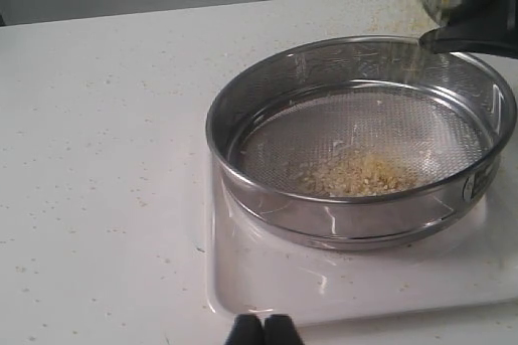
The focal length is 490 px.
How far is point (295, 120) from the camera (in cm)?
42.8
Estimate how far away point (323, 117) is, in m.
0.427
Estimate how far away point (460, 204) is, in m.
0.299
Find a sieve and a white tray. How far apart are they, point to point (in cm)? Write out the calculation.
Sieve: pixel (356, 215), depth: about 28.0 cm
White tray: pixel (356, 288), depth: about 29.7 cm
Difference across the image: about 4.3 cm
Depth difference = 29.7 - 28.0 = 1.7 cm
Distance = sqrt(difference across the image^2 + depth difference^2) = sqrt(4.3^2 + 1.7^2) = 4.6 cm
